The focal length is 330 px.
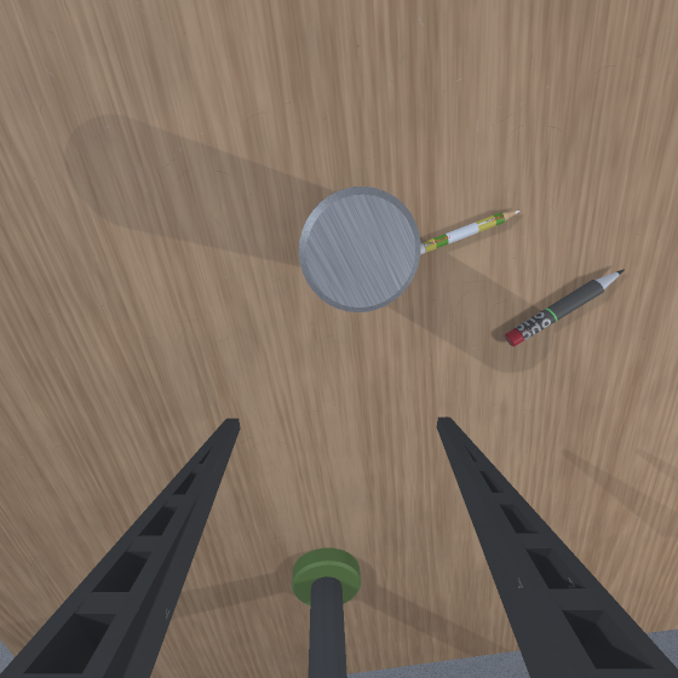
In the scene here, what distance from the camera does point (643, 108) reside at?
0.261m

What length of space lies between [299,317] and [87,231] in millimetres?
190

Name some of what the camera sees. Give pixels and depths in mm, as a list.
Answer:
- can (360,248): 171 mm
- marker (559,309): 305 mm
- pen (466,231): 280 mm

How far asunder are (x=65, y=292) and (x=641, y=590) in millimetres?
835

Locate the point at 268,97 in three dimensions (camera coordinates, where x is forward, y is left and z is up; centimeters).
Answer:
(24.6, 5.4, 18.3)

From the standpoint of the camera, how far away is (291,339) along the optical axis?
31.7 centimetres

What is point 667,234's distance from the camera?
299 millimetres

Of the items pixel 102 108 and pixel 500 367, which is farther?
pixel 500 367

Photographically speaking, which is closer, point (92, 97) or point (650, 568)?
point (92, 97)

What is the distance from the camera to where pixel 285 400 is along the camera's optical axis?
34.1 cm

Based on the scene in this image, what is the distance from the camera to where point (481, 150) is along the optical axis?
0.874 ft

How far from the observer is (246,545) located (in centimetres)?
41.4

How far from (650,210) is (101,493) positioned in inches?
24.70

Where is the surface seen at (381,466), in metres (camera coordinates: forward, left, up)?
(0.379, -0.050, -0.149)

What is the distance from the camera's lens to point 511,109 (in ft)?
0.844

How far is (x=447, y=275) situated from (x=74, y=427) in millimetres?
408

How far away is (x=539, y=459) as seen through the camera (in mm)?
387

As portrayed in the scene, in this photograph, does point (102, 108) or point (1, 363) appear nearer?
point (102, 108)
